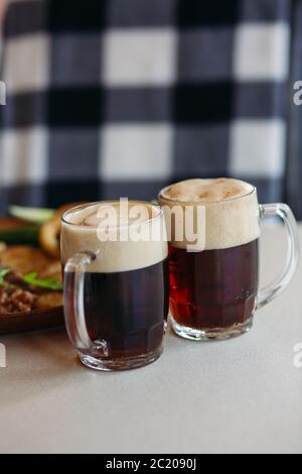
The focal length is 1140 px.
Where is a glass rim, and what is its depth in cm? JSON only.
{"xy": [113, 202], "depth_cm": 94.9}
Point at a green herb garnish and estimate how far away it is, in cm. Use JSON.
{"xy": [42, 282], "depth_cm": 104.1}
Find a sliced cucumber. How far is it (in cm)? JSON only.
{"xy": [31, 214], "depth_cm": 128.1}
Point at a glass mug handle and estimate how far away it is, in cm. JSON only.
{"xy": [291, 254], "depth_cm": 98.9}
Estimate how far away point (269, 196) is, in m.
1.611
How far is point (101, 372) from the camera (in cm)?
91.7
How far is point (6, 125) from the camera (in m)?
1.677
